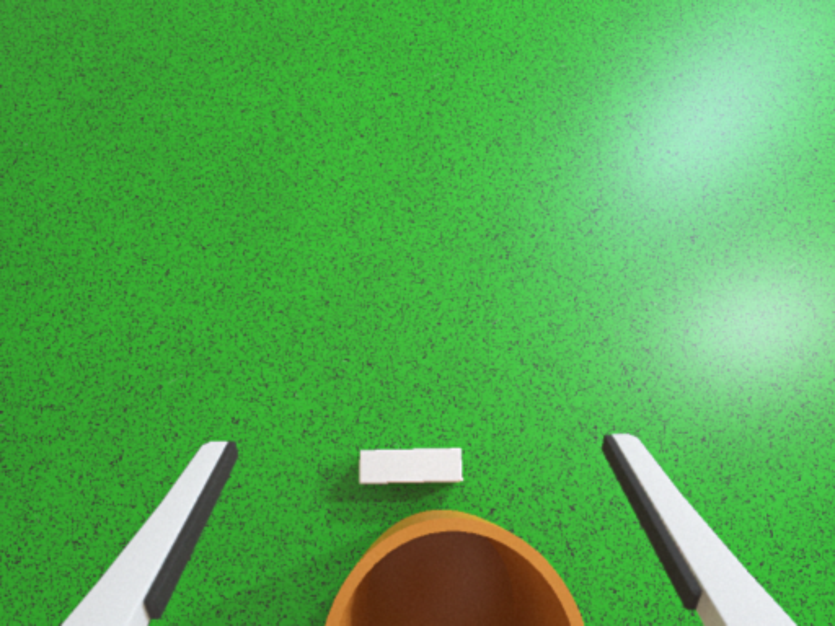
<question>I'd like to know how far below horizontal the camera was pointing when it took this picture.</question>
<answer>71 deg.</answer>
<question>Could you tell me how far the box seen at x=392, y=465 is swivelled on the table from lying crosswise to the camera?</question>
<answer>1 deg.</answer>
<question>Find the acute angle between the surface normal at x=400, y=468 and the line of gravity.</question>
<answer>0 deg.</answer>
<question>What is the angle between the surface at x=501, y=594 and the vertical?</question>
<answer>90 deg.</answer>
